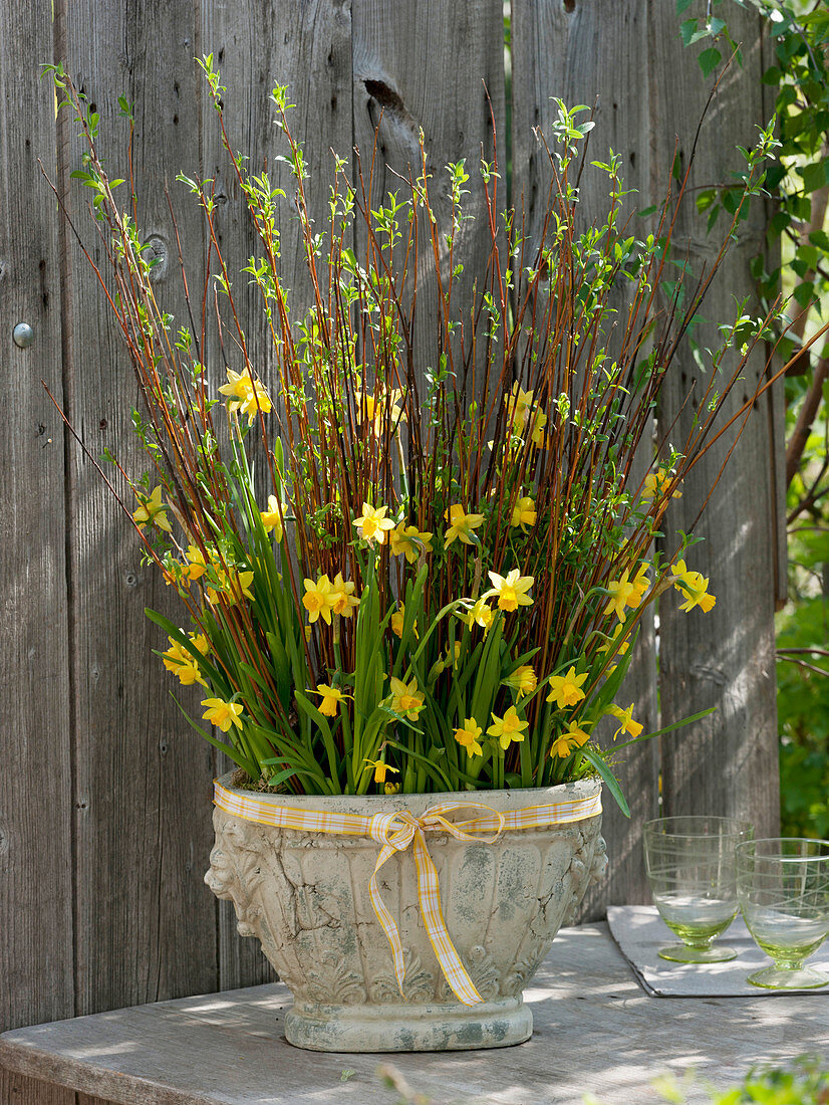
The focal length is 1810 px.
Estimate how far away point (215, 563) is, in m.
1.43
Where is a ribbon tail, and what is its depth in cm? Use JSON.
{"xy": [440, 926], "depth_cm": 139.8}
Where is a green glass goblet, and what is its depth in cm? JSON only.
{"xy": [695, 882], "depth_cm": 166.5}
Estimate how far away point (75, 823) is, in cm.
157.8
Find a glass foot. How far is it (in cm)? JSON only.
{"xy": [697, 953], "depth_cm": 169.1}
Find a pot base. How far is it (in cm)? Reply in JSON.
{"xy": [408, 1027], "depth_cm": 142.6}
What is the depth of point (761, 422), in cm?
202.6
